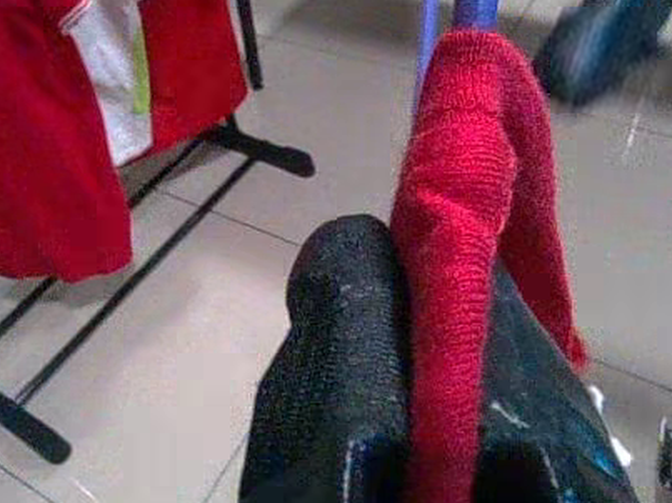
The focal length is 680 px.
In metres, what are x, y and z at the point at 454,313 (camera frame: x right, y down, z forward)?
(0.011, 0.006, 0.062)

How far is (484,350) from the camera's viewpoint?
6.3cm

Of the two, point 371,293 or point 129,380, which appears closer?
point 371,293

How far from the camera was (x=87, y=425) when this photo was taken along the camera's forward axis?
103.7cm

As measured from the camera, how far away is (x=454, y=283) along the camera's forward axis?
0.06m

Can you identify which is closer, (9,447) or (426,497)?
(426,497)

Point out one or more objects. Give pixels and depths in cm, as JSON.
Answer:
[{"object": "red fabric", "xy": [462, 278], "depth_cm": 6.3}]

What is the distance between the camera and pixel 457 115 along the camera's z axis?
0.244 ft

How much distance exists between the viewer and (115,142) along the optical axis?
40.74 inches

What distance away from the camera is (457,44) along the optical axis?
7.9cm

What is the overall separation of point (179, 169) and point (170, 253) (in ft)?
0.70

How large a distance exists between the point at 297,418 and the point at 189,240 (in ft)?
3.94

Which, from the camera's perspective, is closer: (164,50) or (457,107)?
(457,107)

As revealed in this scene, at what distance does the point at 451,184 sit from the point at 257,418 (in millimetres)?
31

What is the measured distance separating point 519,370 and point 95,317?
1170mm

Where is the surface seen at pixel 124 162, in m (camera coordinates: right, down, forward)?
(-0.335, -0.141, 1.071)

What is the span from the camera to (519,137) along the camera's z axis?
0.08 metres

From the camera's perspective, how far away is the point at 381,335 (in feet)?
0.22
